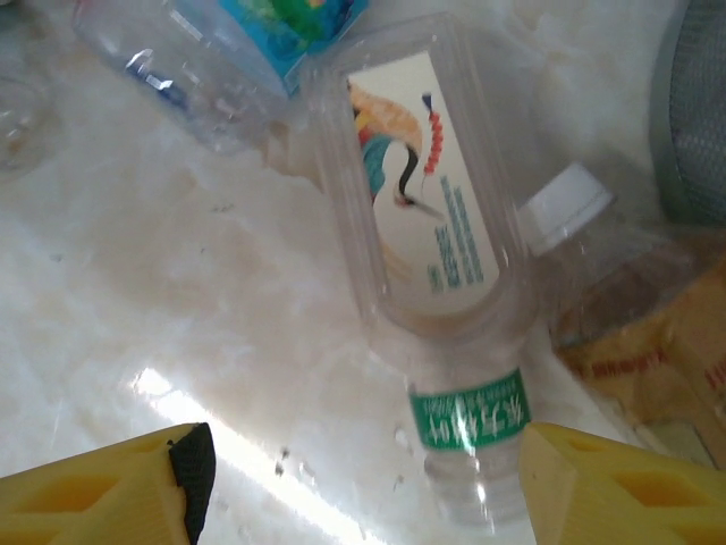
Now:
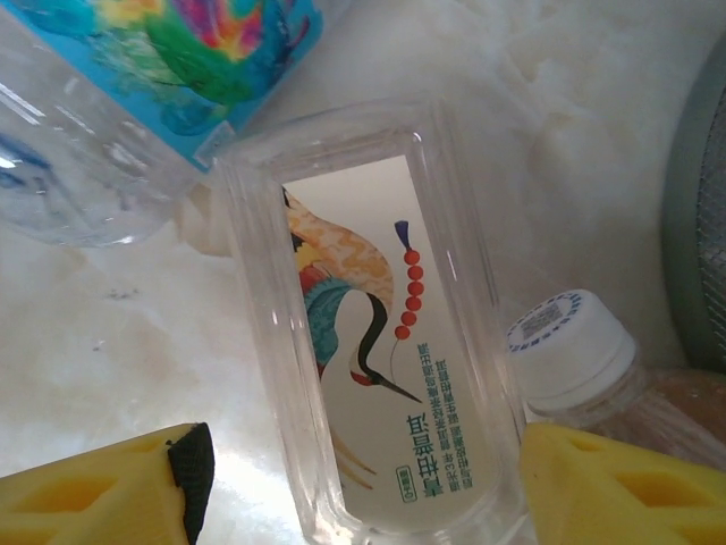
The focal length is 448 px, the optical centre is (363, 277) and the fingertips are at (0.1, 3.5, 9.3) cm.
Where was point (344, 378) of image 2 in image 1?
[389, 202]
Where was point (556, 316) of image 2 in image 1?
[550, 179]
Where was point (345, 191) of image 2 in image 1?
[388, 76]
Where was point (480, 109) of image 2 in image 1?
[493, 53]
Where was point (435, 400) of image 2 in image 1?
[453, 216]
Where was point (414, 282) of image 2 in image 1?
[436, 134]
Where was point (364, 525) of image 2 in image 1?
[405, 311]
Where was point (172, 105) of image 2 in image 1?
[274, 34]
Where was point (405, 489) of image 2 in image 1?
[434, 282]
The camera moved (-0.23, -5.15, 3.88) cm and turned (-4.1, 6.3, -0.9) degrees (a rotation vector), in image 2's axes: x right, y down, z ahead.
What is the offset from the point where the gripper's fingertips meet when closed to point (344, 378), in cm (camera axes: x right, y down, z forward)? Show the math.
Match in image 1: (389, 202)
Lens distortion: small
With the camera's turn undone = (389, 202) rotated by (4.1, -6.3, 0.9) degrees = (341, 169)
Shift in y = 169 - 378 = -209 px
Pixels from centre = 169 - 277 = -108 px
Depth = (focal length * move down - pixels from centre * move ahead) / shift = (448 * (-5.15) - (-108) * 3.88) / (-209) = (-2307.2 - (-419.04)) / (-209) = -1888.16 / (-209) = 9.0 cm
Right of the camera = (x - centre x) * depth / focal length = (344 - 363) * 9.0 / 448 = -0.4 cm
Down from the camera = (y - centre y) * depth / focal length = (378 - 277) * 9.0 / 448 = 2.0 cm
Offset = (right, down, depth) - fingertips = (-0.4, 2.0, 9.0) - (0.1, 3.5, 9.3) = (-0.5, -1.5, -0.3) cm
Between the fingers? maybe
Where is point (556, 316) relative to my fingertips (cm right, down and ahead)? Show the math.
Match in image 1: (550, 179)
Lens distortion: small
With the camera's turn undone = (550, 179) rotated by (4.1, -6.3, 0.9) degrees = (499, 152)
Shift in y = 152 - 316 = -164 px
Pixels from centre = 152 - 277 = -125 px
Depth = (focal length * move down - pixels from centre * move ahead) / shift = (448 * (-5.15) - (-125) * 3.88) / (-164) = (-2307.2 - (-485)) / (-164) = -1822.2 / (-164) = 11.1 cm
Right of the camera = (x - centre x) * depth / focal length = (556 - 363) * 11.1 / 448 = 4.8 cm
Down from the camera = (y - centre y) * depth / focal length = (316 - 277) * 11.1 / 448 = 1.0 cm
Offset = (right, down, depth) - fingertips = (4.8, 1.0, 11.1) - (0.1, 3.5, 9.3) = (4.7, -2.5, 1.8) cm
Between the fingers? no
